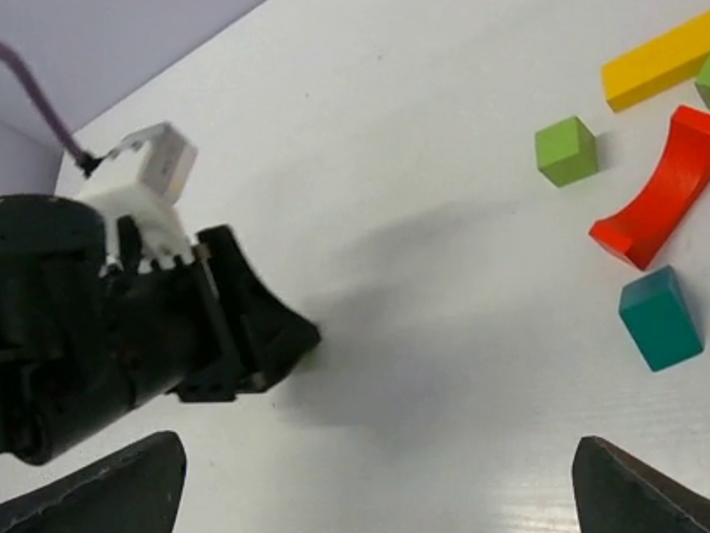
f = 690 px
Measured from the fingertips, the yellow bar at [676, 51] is 12.0 in away.
